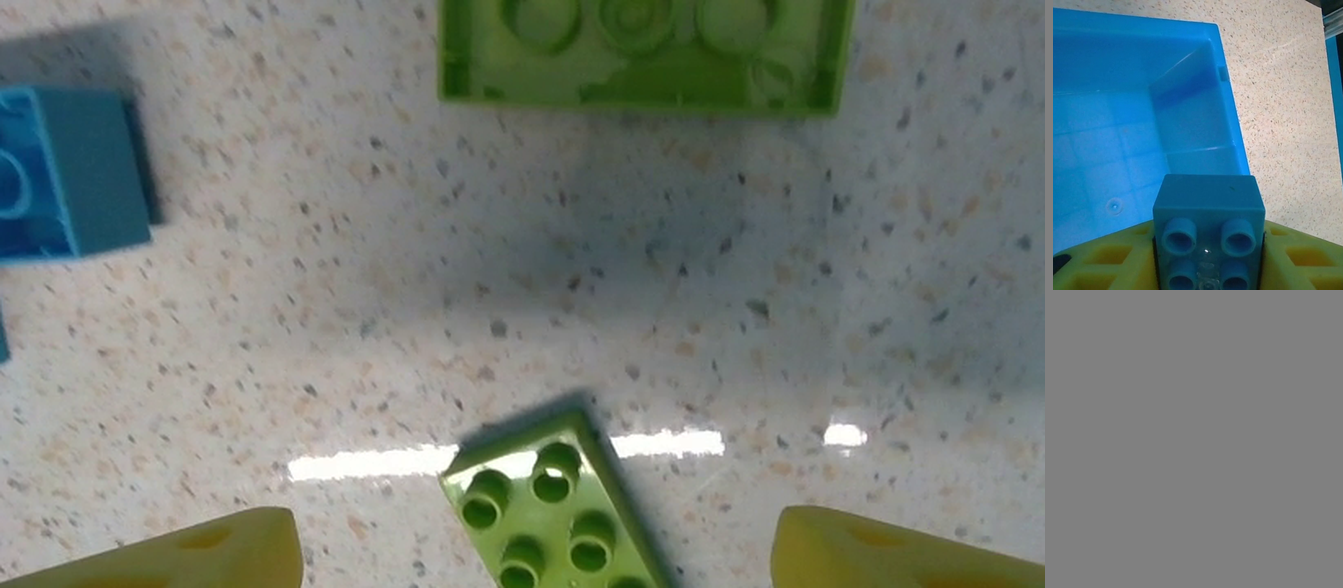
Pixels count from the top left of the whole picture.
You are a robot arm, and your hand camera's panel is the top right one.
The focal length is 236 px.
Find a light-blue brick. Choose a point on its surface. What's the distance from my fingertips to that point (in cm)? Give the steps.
Where the fingertips would meet: pixel (1208, 231), depth ≈ 9.3 cm
Light-blue brick: pixel (1208, 211), depth ≈ 6.8 cm
Forward = object depth − fingertip depth = 6.8 − 9.3 = -2.5 cm
Right of the fingertips ≈ 0.0 cm
Down from the fingertips ≈ -1.5 cm
Total distance = √(forward² + right² + down²) = √((-2.5)² + 0.0² + (-1.5)²) = 2.9 cm
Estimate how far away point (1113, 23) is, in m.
0.126
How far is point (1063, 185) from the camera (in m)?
0.199
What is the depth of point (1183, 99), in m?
0.206
